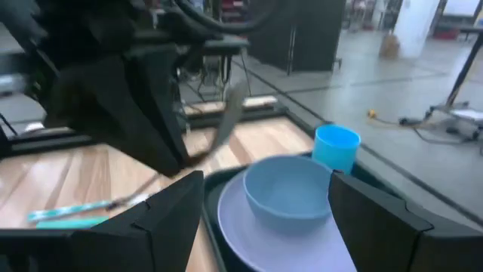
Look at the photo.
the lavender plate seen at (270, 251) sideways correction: Right: 3.0 centimeters
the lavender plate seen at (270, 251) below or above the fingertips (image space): Below
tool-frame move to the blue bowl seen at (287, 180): Right: 7.1 centimeters; down: 17.3 centimeters; forward: 29.4 centimeters
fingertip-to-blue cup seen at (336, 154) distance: 40.1 centimeters
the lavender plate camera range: 35.7 centimeters
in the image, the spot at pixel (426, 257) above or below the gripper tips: Below
